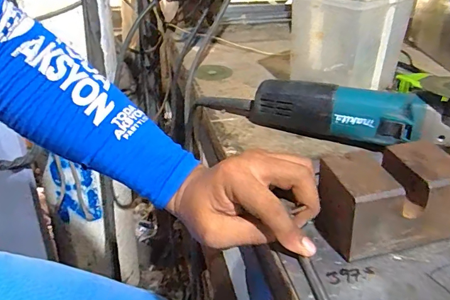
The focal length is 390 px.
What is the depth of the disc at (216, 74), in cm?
68.0
